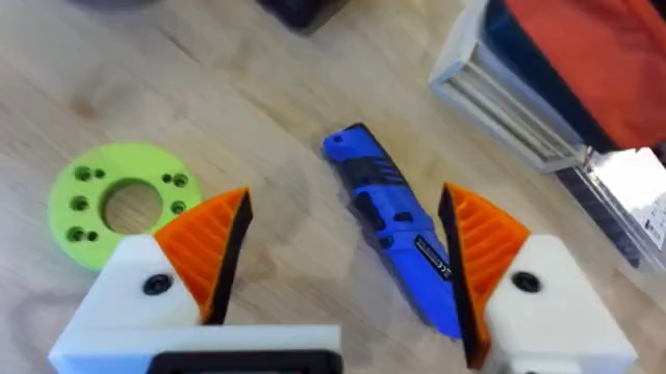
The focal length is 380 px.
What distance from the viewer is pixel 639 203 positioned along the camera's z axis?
45.7 centimetres

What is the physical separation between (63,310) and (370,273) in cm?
22.1

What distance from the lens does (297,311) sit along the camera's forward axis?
0.299 meters

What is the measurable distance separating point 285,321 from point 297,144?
14.4cm

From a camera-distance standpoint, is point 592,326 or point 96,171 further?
point 96,171

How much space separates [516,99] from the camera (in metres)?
0.390

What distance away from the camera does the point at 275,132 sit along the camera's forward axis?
12.65 inches

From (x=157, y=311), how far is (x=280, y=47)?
26.4 centimetres

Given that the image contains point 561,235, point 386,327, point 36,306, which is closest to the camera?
point 36,306

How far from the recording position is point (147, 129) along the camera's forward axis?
0.280 meters

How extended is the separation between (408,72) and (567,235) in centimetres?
27.0

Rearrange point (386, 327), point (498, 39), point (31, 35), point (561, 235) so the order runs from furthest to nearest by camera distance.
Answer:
1. point (561, 235)
2. point (498, 39)
3. point (386, 327)
4. point (31, 35)

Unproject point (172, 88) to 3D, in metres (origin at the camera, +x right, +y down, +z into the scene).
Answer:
(-0.127, -0.071, 0.293)

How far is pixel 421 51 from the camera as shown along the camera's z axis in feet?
1.348

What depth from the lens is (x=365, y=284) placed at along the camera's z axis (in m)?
0.328

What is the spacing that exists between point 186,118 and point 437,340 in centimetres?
28.7

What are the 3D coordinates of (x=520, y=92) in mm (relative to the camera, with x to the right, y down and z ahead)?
(188, -91, 390)

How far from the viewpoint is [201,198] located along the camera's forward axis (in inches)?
11.25

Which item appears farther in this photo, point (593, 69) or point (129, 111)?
point (593, 69)

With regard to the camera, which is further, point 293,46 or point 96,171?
point 293,46

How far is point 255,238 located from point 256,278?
3.1 centimetres

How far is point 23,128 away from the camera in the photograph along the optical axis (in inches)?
9.78

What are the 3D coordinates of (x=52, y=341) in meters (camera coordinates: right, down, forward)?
(-0.175, 0.099, 0.234)
